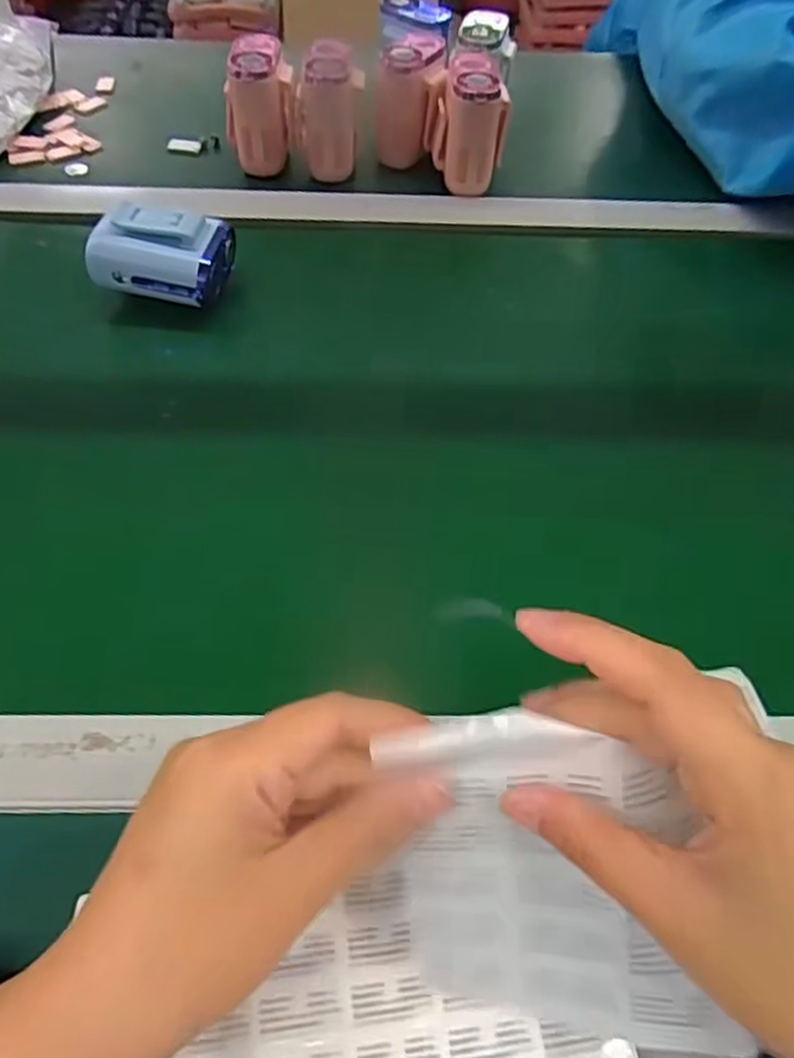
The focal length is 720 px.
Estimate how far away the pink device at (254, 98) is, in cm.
58.0
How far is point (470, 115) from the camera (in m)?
0.544
